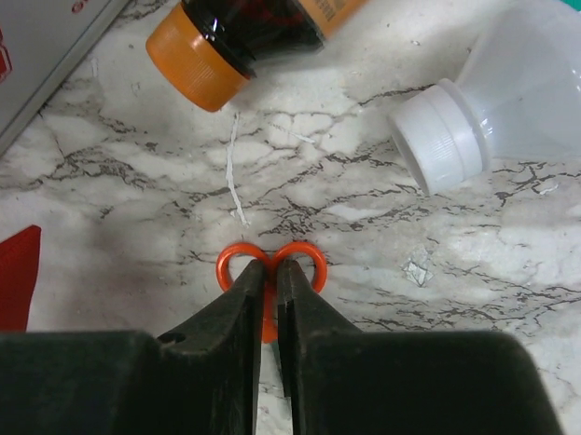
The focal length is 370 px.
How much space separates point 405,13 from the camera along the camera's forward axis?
120 millimetres

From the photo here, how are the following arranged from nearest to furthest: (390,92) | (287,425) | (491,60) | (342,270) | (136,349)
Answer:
(136,349) → (287,425) → (491,60) → (390,92) → (342,270)

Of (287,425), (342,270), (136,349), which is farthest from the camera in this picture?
(342,270)

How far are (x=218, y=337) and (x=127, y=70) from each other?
0.361 feet

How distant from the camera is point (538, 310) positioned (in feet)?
0.479

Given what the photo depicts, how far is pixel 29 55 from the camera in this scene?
0.112m

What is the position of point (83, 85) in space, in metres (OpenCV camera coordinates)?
(-0.078, -0.050, 0.138)

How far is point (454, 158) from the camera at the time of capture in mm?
98

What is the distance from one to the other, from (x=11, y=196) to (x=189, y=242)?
0.080 m

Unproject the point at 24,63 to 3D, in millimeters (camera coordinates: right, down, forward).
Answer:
(-83, -48, 114)

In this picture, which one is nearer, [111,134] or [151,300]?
[111,134]

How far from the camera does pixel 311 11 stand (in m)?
0.090

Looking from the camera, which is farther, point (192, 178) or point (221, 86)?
point (192, 178)

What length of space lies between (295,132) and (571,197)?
0.337 feet

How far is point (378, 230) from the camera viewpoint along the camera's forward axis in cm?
14.3

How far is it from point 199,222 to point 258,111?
1.99 inches

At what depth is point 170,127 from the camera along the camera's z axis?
0.457 feet

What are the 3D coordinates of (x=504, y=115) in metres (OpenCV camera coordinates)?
(0.054, -0.026, 0.092)

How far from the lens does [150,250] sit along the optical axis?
0.156 m

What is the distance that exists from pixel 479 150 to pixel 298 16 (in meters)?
0.058

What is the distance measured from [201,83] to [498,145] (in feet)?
0.271

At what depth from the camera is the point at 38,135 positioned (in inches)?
5.74

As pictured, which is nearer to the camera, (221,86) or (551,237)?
(221,86)
